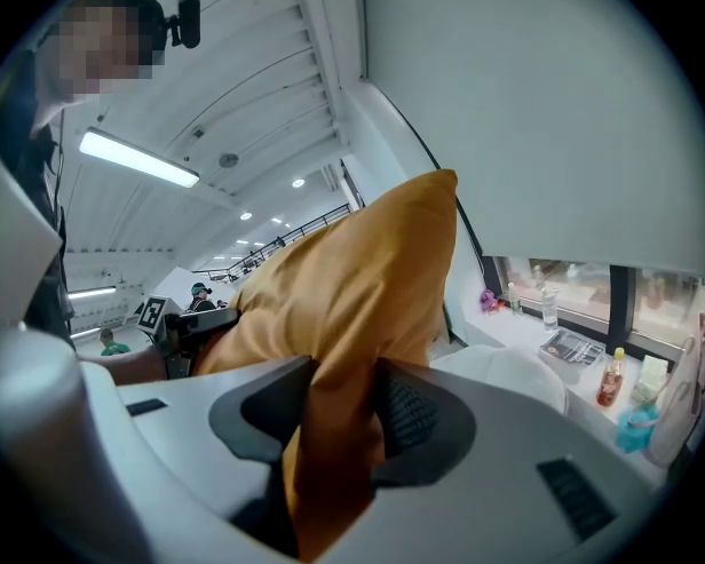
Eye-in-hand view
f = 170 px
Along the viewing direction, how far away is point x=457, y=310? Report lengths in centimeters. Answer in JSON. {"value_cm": 130}
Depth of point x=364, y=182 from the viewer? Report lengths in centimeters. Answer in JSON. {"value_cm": 252}
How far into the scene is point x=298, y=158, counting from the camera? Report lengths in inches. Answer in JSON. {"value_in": 84}
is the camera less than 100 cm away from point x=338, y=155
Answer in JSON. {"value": false}
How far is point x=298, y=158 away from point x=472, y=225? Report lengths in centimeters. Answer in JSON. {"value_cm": 242}
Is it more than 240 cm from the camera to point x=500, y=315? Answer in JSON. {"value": false}
